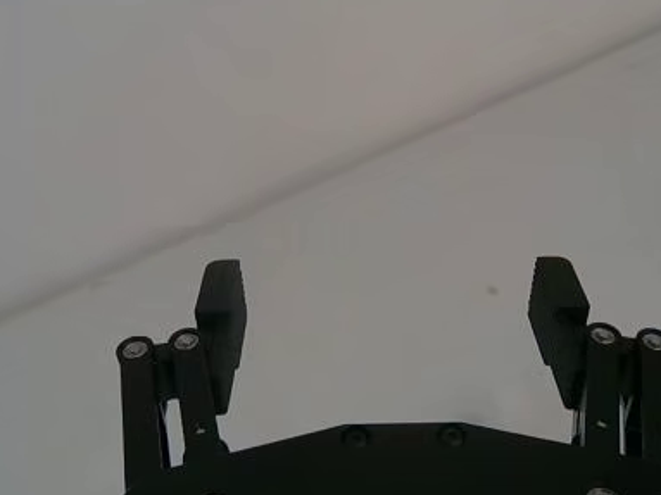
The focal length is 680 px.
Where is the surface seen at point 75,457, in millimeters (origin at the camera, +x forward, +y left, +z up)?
(323, 115, -95)

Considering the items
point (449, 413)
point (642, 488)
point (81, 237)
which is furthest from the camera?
point (81, 237)

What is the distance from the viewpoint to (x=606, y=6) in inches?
19.72

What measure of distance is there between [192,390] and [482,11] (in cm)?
39.2

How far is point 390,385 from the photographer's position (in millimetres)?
301

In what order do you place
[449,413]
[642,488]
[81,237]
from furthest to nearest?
1. [81,237]
2. [449,413]
3. [642,488]

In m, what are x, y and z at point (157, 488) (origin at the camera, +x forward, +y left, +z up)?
(0.107, 0.026, -0.036)

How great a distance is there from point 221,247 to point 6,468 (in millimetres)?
159

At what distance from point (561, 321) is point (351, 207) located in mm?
274

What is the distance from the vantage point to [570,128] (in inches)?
17.23

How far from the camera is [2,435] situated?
0.34 m

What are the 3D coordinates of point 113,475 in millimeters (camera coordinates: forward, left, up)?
(311, 94, -99)

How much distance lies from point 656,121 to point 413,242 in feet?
0.60

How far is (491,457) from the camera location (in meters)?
0.11

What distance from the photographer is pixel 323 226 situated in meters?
0.41

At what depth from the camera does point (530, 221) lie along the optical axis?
369mm

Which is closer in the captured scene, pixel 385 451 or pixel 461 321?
pixel 385 451

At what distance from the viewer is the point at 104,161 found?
38.1 cm

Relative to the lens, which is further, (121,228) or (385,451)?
(121,228)

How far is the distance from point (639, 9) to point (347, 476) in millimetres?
528

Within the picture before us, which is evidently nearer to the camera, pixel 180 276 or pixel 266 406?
pixel 266 406

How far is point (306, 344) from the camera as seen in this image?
0.33m

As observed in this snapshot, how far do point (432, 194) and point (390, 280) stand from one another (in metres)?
0.08
